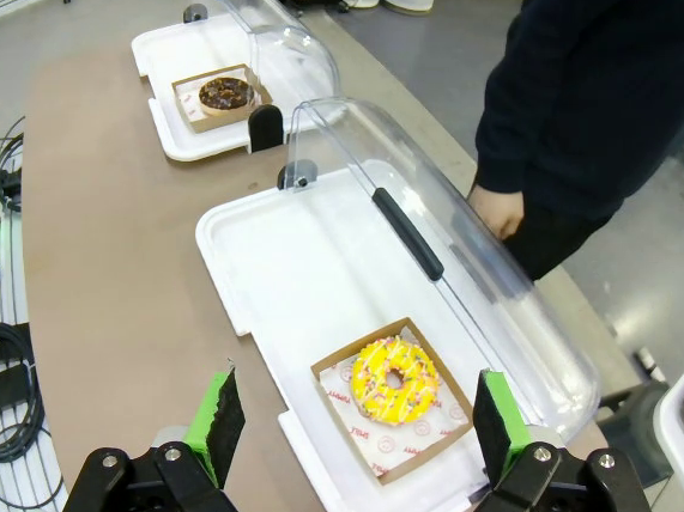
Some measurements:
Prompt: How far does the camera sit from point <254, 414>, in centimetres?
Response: 43.3 cm

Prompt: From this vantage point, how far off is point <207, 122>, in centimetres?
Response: 64.1 cm

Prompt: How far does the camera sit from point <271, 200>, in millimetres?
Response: 567 mm

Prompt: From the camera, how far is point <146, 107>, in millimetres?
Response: 689 mm

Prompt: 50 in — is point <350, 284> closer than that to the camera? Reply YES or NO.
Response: YES

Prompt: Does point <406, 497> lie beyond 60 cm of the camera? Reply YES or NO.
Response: NO

